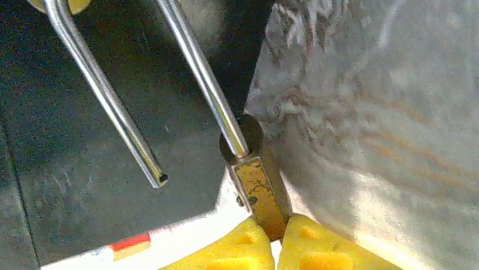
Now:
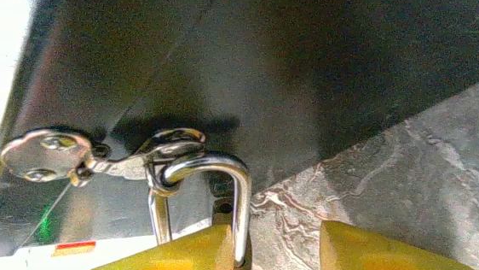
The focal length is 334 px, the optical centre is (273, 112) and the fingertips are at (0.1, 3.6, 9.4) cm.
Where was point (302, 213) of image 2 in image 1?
[325, 109]
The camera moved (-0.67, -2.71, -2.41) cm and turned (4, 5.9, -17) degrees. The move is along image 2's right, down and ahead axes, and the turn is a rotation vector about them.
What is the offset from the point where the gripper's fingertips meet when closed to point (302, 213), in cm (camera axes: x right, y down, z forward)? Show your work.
In image 1: (325, 109)
Lens distortion: small
With the camera's turn undone = (325, 109) rotated by (-4, -5.9, 17) degrees = (286, 142)
Disparity in y = 142 - 213 = -71 px
Pixels from centre = 142 - 112 = 30 px
Depth = (focal length × move down - pixels from centre × move ahead) / disparity = (334 × (-2.71) - 30 × (-2.41)) / (-71) = (-905.14 - (-72.3)) / (-71) = -832.84 / (-71) = 11.7 cm
Right of the camera = (x - centre x) × depth / focal length = (302 - 273) × 11.7 / 334 = 1.0 cm
Down from the camera = (y - centre y) × depth / focal length = (213 - 112) × 11.7 / 334 = 3.5 cm
Offset = (right, down, depth) - fingertips = (1.0, 3.5, 11.7) - (0.1, 3.6, 9.4) = (0.9, -0.1, 2.3) cm
Would closing now pinch that exact spot? no
